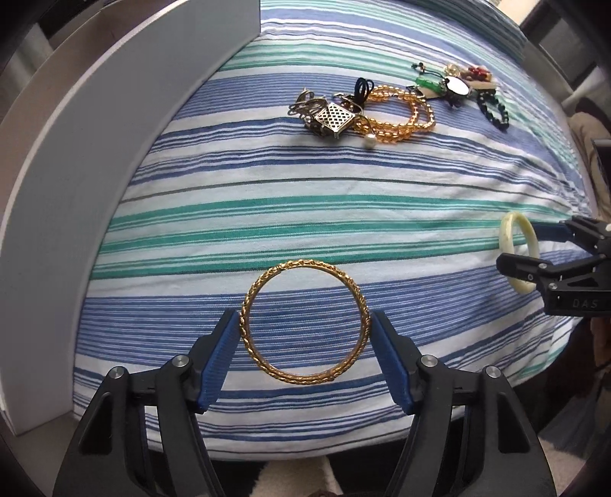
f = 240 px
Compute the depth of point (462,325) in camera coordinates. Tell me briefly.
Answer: Point (462,325) is at a depth of 15.3 centimeters.
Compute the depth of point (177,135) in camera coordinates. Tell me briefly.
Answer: Point (177,135) is at a depth of 15.8 centimeters.
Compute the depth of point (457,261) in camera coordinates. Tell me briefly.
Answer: Point (457,261) is at a depth of 16.1 centimeters.
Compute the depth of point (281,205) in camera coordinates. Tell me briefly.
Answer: Point (281,205) is at a depth of 15.6 centimeters.
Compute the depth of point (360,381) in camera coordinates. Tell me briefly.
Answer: Point (360,381) is at a depth of 14.1 centimeters.
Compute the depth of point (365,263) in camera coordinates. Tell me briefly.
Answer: Point (365,263) is at a depth of 15.5 centimeters.
